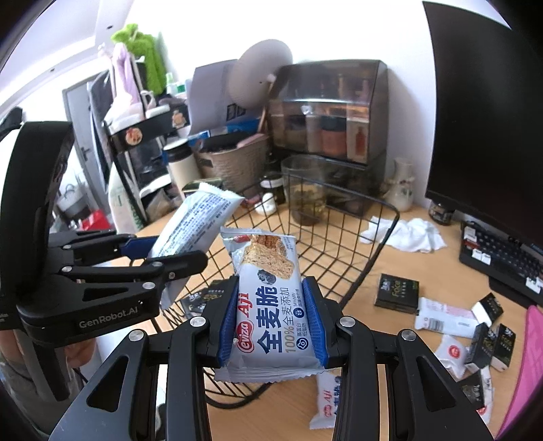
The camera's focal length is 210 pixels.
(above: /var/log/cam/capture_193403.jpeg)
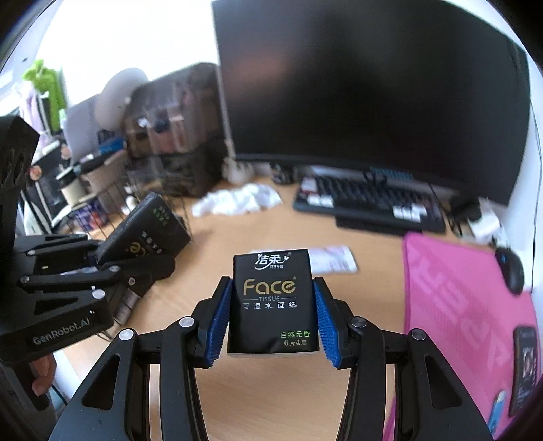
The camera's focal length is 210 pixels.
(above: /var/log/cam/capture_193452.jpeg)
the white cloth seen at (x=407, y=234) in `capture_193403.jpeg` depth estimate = 33 centimetres
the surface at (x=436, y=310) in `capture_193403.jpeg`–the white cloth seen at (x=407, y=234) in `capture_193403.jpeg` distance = 16 centimetres
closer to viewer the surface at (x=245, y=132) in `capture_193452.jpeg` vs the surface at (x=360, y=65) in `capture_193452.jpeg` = the surface at (x=360, y=65) in `capture_193452.jpeg`
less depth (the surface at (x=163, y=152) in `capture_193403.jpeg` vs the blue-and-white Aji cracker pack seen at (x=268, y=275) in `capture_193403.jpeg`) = the blue-and-white Aji cracker pack seen at (x=268, y=275) in `capture_193403.jpeg`
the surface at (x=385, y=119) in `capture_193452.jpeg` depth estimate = 25 centimetres
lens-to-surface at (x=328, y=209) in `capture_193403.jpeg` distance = 48 centimetres
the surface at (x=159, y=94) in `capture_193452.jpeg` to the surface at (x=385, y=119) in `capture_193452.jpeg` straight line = 49 centimetres
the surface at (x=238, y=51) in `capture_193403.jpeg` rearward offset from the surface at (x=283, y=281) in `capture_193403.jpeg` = 41 centimetres
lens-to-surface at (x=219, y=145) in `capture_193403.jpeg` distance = 45 centimetres
